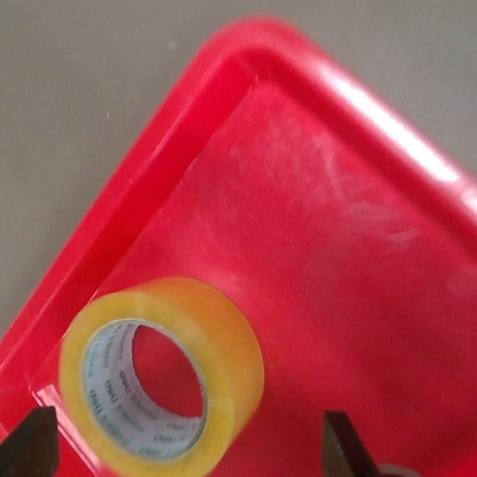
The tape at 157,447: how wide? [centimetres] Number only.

12.1

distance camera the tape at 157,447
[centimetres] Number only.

26.4

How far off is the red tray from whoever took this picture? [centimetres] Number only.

23.1

